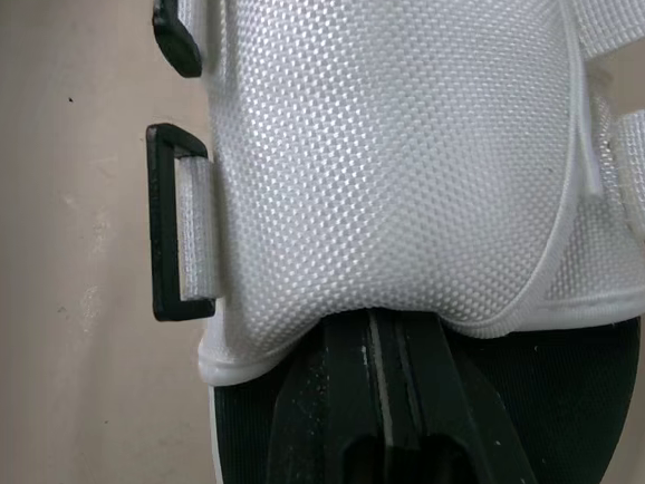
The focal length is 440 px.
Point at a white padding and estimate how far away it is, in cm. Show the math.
Location: (196, 223)
Endpoints: (193, 158), (201, 297)
Apparent size = √((201 − 193)² + (297 − 158)²) = 139 px
True size ≈ 2.5 cm
Depth = focal length × true size / apparent size = 440 × 2.5 / 139 = 7.9 cm
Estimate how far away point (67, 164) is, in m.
0.118
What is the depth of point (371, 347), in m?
0.065
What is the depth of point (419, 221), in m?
0.071
